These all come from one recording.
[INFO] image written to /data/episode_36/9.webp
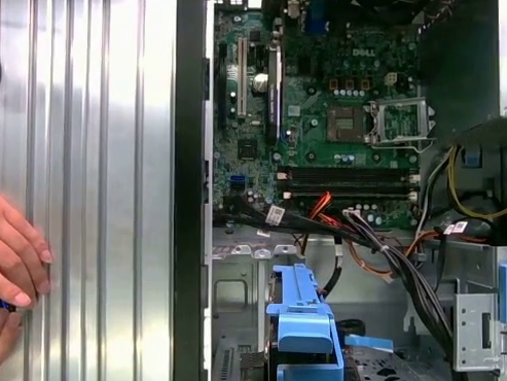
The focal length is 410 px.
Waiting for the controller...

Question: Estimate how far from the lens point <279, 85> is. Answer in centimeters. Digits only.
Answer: 39.4

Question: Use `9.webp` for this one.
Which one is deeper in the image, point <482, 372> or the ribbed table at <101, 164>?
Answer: ribbed table at <101, 164>

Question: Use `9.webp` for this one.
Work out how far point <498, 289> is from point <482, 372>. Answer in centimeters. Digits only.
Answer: 7.3

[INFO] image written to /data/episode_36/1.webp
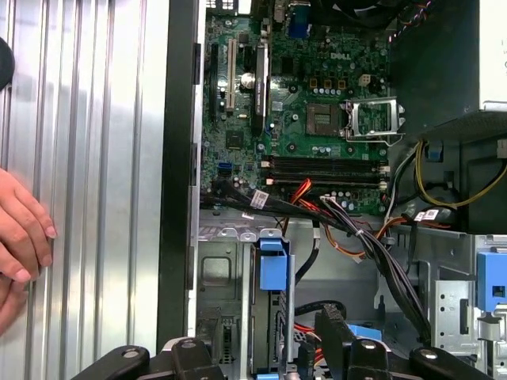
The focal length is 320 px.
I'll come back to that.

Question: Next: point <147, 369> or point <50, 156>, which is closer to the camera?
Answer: point <147, 369>

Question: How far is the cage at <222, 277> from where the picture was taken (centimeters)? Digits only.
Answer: 39.3

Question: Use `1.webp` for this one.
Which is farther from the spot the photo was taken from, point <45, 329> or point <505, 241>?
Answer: point <45, 329>

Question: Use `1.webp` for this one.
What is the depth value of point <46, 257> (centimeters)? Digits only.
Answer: 37.2

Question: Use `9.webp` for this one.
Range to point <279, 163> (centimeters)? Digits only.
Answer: 45.6

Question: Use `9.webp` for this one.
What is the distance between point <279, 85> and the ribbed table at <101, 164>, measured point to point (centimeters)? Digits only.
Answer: 22.1

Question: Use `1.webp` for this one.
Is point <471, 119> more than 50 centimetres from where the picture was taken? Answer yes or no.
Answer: No

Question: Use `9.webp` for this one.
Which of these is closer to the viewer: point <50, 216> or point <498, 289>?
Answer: point <498, 289>

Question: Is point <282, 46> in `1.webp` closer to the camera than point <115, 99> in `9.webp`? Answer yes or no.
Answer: Yes

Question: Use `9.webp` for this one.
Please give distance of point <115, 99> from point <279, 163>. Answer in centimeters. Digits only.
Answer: 19.9

